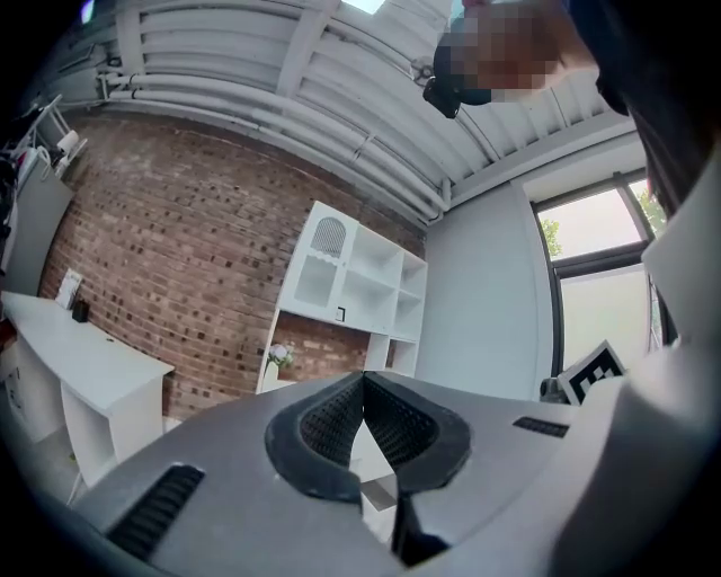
1. Find the distance between the spot at pixel (498, 260) and the spot at pixel (417, 320). I need it in centimetres. Tell me briefly.
Around 80.1 centimetres.
2. What's the length of the vector from the spot at pixel (334, 340) to the spot at pixel (238, 175) in centimetres? Tell me briefly.
~142.6 centimetres
3. Need the closer of the spot at pixel (498, 260) and the spot at pixel (313, 221) to the camera. Answer in a sentence.
The nearer one is the spot at pixel (313, 221).
4. Measure how far the spot at pixel (313, 221) and the spot at pixel (404, 348) are from each other. I need it in centimetres. Tell me briefly.
Roughly 110.4 centimetres.
5. which is nearer, the spot at pixel (404, 348) or the spot at pixel (277, 325)
Answer in a sentence.
The spot at pixel (277, 325) is closest.
6. Could you estimate how far the spot at pixel (417, 320) is from the camera in centimetres? Tell me briefly.
Somewhere near 125.7 centimetres.
7. Depth to the spot at pixel (334, 340), please. I need it in centimetres. Tell me briefly.
About 118.3 centimetres.
